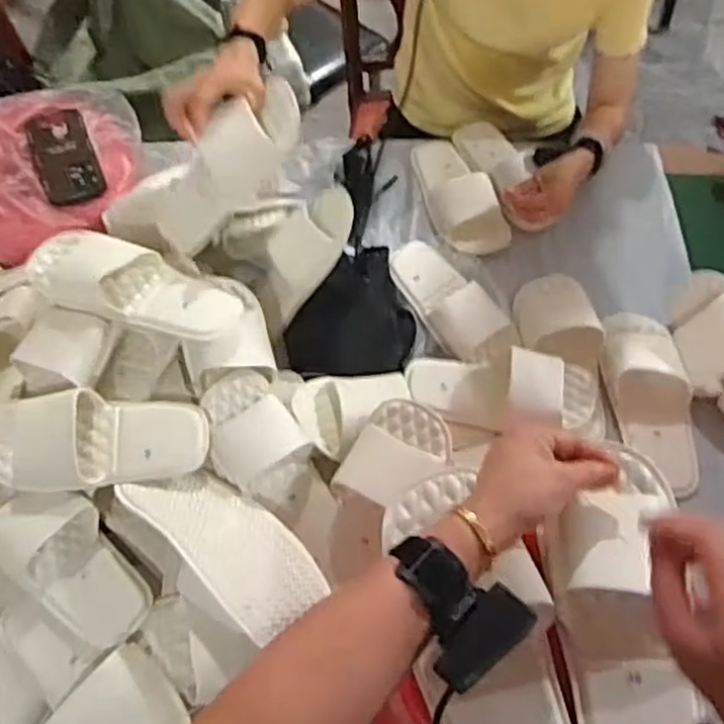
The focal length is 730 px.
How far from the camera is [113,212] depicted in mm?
938

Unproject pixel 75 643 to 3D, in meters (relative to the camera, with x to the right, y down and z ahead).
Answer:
(-0.287, 0.282, 0.733)

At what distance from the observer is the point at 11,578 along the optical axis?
75.4cm

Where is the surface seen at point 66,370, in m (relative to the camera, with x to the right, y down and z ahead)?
(-0.316, 0.009, 0.783)

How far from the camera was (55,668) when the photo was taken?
72.8cm

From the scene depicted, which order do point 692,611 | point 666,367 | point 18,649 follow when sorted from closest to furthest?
point 692,611
point 18,649
point 666,367

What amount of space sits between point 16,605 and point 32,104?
697 mm

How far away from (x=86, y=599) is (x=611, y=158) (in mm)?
962

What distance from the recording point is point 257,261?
3.355 ft

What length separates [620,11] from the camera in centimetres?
105.6

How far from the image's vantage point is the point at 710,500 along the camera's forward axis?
0.861 m

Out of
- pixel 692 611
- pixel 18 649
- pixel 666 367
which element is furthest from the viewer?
pixel 666 367

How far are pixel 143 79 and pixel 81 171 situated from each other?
339 millimetres

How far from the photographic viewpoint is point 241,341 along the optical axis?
2.679ft

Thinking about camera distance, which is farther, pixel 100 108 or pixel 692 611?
pixel 100 108

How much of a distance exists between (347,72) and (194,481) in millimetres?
1098

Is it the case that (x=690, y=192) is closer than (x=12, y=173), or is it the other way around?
(x=12, y=173)

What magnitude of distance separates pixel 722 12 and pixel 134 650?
240.2 centimetres

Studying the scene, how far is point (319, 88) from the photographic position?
62.71 inches

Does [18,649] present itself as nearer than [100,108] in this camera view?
Yes

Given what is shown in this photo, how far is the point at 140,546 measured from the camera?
78.8cm

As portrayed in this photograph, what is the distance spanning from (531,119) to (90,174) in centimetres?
77.2

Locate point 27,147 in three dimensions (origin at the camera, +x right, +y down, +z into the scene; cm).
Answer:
(-46.5, -29.9, 102.1)
